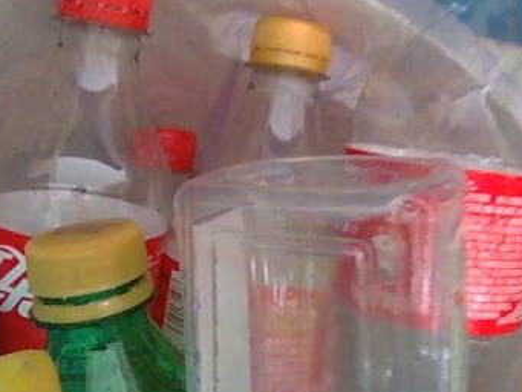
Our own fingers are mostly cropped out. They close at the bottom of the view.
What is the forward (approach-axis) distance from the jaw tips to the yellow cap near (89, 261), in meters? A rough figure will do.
About 0.05 meters

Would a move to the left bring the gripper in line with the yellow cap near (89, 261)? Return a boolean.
True

